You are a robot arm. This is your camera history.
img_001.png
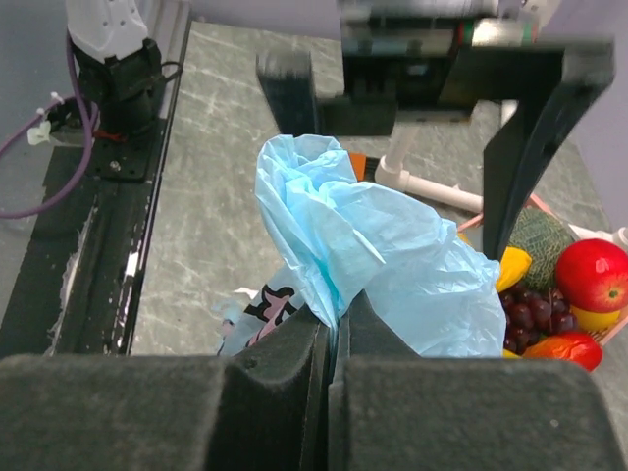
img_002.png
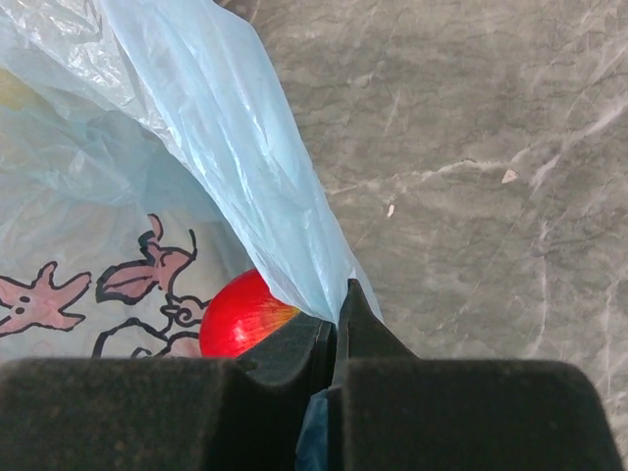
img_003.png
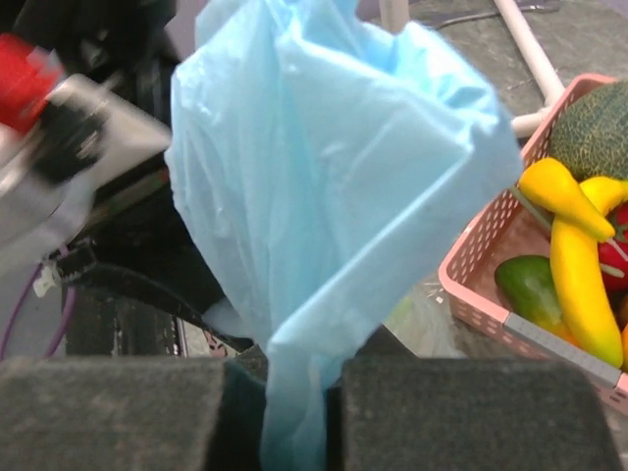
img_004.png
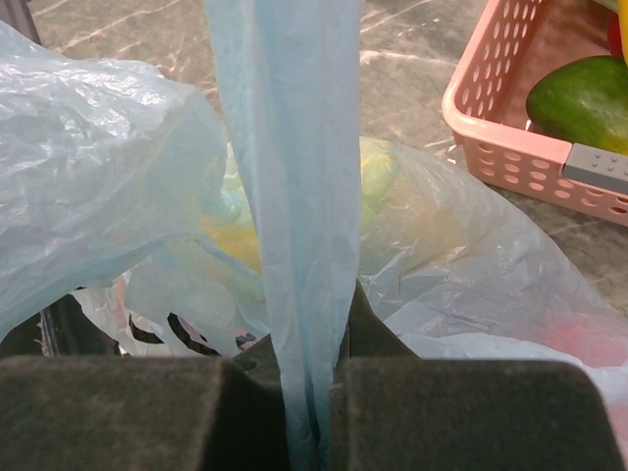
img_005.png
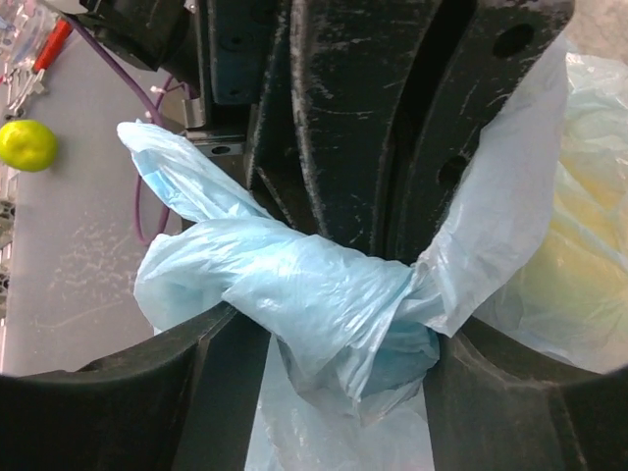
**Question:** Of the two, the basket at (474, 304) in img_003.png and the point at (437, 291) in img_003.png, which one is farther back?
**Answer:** the point at (437, 291) in img_003.png

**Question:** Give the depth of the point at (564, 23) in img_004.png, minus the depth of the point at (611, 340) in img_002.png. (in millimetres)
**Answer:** 62 mm

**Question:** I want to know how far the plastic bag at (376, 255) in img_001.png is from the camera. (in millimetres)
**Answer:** 112 mm

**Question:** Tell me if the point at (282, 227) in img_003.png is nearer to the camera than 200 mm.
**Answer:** yes

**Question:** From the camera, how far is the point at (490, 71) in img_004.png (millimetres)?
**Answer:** 237 mm

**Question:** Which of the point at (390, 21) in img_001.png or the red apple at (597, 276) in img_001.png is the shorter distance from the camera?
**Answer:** the point at (390, 21) in img_001.png

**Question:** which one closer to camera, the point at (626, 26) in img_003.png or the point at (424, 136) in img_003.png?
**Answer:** the point at (424, 136) in img_003.png

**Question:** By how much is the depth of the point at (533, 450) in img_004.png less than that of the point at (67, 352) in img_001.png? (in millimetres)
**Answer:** 440 mm

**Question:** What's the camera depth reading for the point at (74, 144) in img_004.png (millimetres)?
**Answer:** 108 mm

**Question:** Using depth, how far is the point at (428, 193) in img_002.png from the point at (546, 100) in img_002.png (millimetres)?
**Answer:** 83 mm

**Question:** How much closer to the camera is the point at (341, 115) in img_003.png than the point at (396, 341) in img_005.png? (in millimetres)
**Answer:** 28 mm

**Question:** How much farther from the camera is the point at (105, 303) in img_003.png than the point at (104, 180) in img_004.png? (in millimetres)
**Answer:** 397 mm

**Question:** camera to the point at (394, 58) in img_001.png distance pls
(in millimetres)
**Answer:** 183 mm

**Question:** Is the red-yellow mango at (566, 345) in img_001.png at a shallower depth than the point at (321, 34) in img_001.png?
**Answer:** yes

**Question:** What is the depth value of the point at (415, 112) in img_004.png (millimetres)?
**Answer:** 306 mm

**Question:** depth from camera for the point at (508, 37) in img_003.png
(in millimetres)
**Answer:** 601 mm

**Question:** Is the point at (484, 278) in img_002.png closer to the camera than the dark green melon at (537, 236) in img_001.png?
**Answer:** yes

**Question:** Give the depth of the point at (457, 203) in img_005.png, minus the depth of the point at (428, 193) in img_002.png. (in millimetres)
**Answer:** -169 mm

